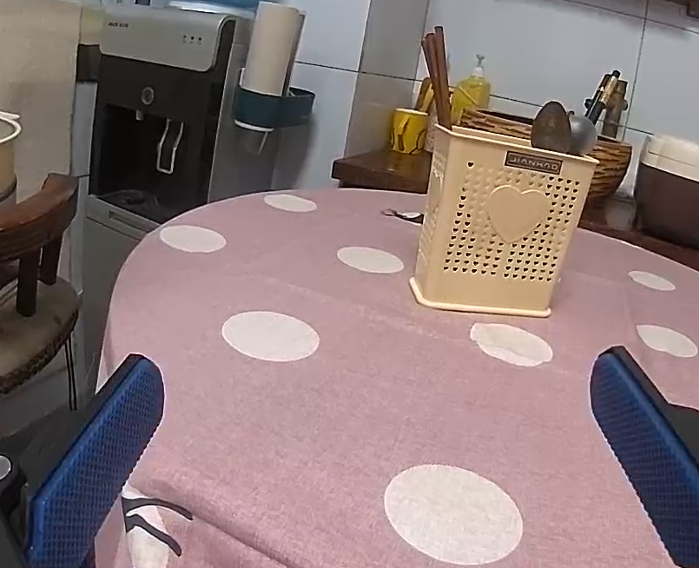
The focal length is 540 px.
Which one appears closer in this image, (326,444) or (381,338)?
(326,444)

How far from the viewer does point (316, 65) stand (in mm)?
1075

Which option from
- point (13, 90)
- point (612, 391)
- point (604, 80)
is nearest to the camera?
point (612, 391)

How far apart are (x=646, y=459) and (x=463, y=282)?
1.266 feet

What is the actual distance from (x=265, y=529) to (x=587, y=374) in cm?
28.3

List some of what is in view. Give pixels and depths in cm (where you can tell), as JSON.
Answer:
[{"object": "cream perforated utensil holder", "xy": [503, 221], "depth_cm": 44.0}, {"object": "pink polka-dot cloth", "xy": [377, 446], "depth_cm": 28.9}, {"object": "water dispenser", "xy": [168, 108]}]

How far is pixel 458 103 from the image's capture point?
1296 millimetres

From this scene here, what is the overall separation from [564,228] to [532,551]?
12.10 inches

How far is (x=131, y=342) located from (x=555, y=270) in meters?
0.36

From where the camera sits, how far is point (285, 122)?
3.176ft

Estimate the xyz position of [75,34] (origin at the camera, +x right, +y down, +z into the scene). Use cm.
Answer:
(-57.1, -48.5, 89.9)

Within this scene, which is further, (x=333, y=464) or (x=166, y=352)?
(x=166, y=352)

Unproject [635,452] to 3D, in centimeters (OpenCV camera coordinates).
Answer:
(5.4, 3.4, 8.9)

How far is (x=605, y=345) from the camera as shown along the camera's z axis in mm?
440

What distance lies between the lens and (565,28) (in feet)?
3.90

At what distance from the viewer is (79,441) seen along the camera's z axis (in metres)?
0.08

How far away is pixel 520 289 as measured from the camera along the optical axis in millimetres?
473

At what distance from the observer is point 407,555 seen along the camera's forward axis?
21.9 centimetres
